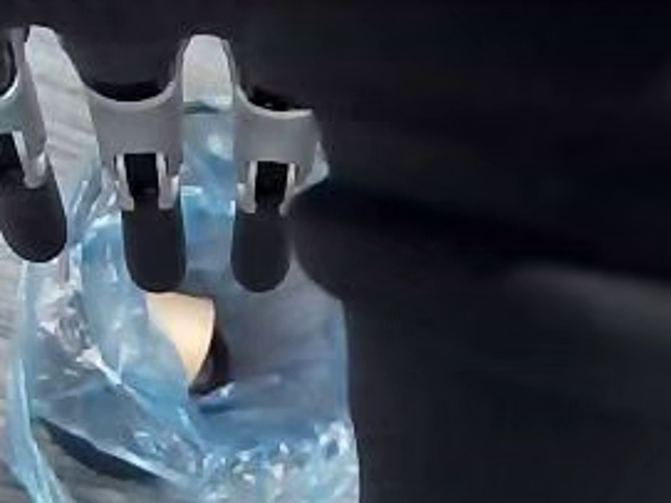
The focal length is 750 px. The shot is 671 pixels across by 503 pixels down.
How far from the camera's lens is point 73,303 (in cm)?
38.7

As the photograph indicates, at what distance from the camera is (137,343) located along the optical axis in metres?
0.390

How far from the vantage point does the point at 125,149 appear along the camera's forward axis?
170mm

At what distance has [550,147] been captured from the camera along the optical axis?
0.056 metres

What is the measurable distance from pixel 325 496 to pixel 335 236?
0.356 m

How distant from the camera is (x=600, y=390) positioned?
5.8cm

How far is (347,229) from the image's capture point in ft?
0.215

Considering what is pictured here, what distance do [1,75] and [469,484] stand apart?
11.7cm

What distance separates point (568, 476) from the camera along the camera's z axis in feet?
0.203

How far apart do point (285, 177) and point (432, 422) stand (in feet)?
0.346

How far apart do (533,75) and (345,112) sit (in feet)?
0.054

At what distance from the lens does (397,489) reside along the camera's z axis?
0.228 feet

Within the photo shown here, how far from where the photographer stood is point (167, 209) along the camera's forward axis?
0.615 feet

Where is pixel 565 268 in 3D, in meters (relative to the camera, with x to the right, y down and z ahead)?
(0.017, 0.002, 0.057)

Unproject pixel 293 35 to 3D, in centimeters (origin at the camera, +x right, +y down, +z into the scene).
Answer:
(-0.4, -1.8, 6.7)

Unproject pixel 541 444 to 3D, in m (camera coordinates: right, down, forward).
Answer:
(0.017, 0.016, 0.062)
